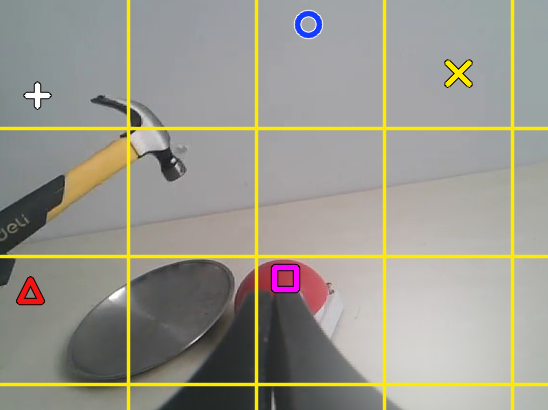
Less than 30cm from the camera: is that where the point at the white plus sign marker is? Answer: No
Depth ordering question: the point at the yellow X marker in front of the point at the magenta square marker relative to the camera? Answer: No
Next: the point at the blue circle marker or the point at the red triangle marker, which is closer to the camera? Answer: The point at the blue circle marker
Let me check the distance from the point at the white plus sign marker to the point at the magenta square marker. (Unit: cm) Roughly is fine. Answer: 57cm
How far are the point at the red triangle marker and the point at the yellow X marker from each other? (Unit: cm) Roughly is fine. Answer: 70cm
